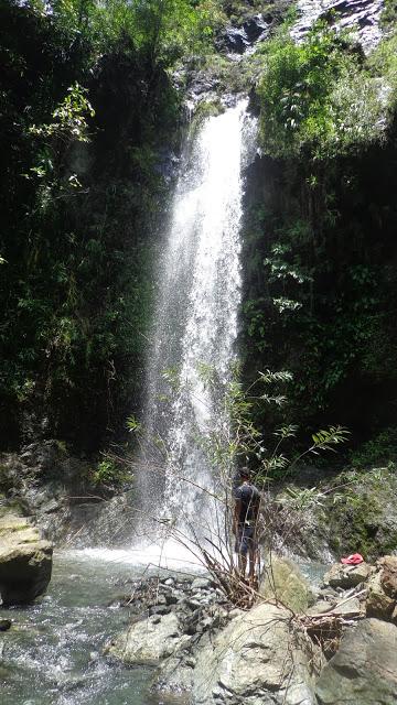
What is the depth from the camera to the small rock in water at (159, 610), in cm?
484.8
